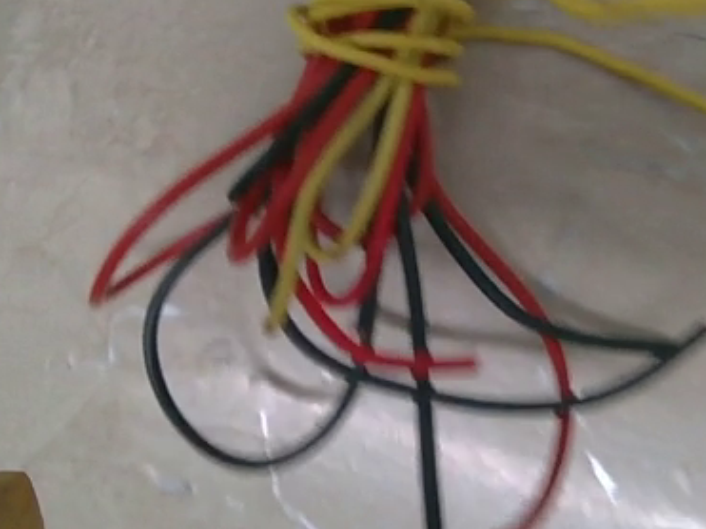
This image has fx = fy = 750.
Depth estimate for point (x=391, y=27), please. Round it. 0.14 meters
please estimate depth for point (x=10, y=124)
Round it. 0.20 meters
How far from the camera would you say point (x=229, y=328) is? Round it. 0.19 meters
